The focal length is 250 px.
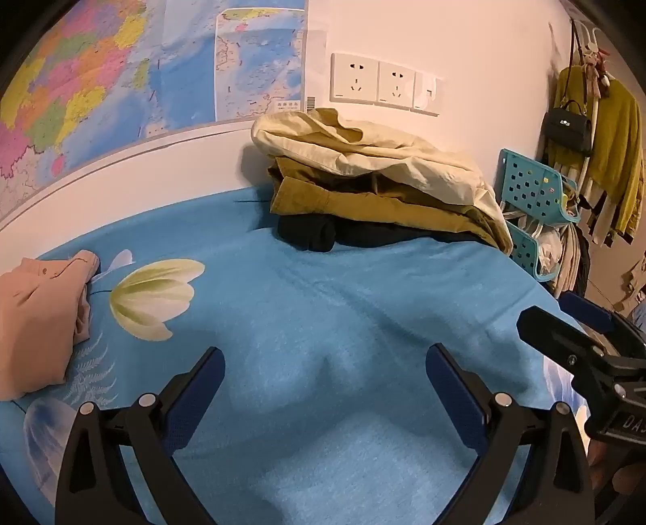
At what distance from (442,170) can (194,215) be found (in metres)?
0.339

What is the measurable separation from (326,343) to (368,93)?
360 mm

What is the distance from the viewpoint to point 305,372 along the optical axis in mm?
176

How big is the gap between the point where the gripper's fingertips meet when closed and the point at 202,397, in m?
0.071

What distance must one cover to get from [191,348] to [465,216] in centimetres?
37.5

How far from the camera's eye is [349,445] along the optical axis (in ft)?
0.434

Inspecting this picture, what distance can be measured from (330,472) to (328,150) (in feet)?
1.043

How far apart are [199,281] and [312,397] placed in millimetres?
176

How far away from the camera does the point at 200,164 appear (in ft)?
0.940

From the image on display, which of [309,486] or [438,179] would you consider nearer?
[309,486]

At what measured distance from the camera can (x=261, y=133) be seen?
27.3 centimetres

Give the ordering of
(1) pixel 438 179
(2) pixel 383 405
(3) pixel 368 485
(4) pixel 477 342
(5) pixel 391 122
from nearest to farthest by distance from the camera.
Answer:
(3) pixel 368 485
(2) pixel 383 405
(4) pixel 477 342
(1) pixel 438 179
(5) pixel 391 122

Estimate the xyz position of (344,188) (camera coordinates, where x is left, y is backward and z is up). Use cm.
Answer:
(-2.7, -29.4, 11.0)

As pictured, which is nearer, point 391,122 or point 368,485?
point 368,485

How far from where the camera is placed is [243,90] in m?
0.245

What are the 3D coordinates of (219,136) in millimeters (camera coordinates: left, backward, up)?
(138, -273, 188)

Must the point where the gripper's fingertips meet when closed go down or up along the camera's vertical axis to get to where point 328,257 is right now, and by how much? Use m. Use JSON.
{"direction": "up", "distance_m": 0.058}

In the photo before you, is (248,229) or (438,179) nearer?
(438,179)

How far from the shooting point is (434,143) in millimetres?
397

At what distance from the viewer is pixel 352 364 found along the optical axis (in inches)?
7.20

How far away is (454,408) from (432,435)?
0.285ft

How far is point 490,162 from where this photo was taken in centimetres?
47.8

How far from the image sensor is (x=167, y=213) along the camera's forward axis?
299 mm

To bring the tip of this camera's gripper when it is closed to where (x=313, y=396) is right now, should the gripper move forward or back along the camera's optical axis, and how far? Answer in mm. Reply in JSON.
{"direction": "forward", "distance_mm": 30}

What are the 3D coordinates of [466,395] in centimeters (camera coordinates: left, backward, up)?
(-5.0, -6.8, -4.1)

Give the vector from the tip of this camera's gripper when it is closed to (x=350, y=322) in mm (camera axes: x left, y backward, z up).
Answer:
(-25, -86, -6)

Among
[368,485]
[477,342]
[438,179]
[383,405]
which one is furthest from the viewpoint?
[438,179]
